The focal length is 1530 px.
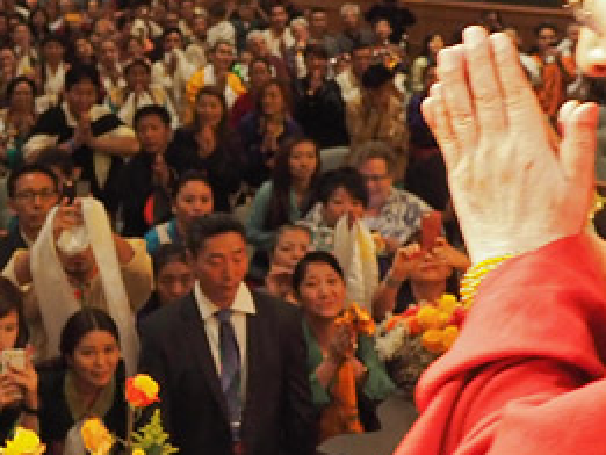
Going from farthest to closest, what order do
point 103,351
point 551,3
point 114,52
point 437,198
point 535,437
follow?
point 551,3 → point 114,52 → point 437,198 → point 103,351 → point 535,437

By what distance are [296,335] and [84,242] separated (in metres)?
1.18

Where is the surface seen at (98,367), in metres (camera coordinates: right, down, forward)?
(-0.58, 0.40, 4.29)

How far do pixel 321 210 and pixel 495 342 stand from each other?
5.22 m

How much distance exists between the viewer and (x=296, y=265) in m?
5.43

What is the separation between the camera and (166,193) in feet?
25.3

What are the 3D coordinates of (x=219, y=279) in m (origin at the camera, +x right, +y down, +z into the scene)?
(-0.25, 0.16, 4.64)

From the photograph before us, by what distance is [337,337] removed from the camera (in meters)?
4.75

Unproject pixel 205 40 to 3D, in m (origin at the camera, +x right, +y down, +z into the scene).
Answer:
(-0.89, -1.70, 13.98)

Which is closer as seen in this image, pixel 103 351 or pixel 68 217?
pixel 103 351

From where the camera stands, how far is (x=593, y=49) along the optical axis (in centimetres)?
120

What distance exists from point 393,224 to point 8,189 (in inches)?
78.7

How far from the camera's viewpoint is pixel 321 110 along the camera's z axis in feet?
32.7

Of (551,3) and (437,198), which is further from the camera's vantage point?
(551,3)

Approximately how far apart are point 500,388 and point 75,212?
4.63 metres

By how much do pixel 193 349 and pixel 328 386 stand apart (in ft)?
1.53

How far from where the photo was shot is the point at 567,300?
1112mm

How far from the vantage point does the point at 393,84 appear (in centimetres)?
958

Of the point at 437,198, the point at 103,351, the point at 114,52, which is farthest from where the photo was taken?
the point at 114,52

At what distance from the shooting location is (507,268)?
115 centimetres

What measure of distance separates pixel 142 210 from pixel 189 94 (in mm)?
2771

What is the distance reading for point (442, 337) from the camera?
3.67 m

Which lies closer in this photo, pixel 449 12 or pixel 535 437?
pixel 535 437
